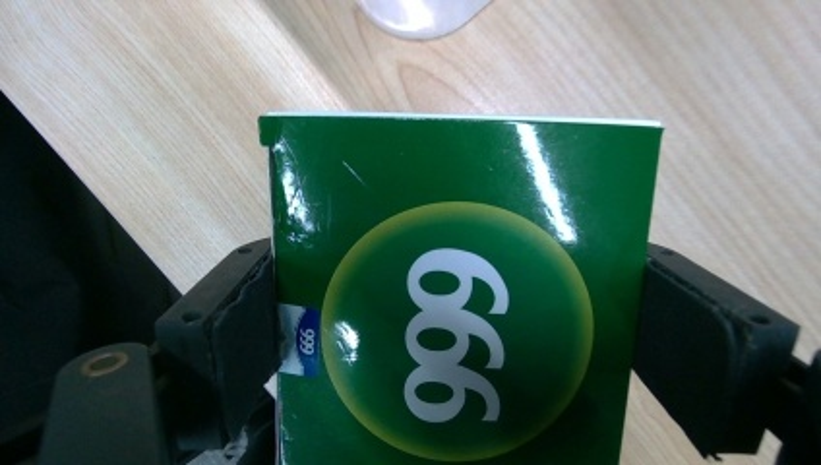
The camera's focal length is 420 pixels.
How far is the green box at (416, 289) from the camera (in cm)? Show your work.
Physical size ≈ 7.2 cm
Opposite edges: (277, 289), (639, 289)
Size in the image = 639 - 277 = 362 px
Distance = focal length · physical size / size in the image = 420 · 7.2 / 362 = 8.4 cm
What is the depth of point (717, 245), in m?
0.171
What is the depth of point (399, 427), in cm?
8.8
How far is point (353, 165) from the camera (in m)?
0.080
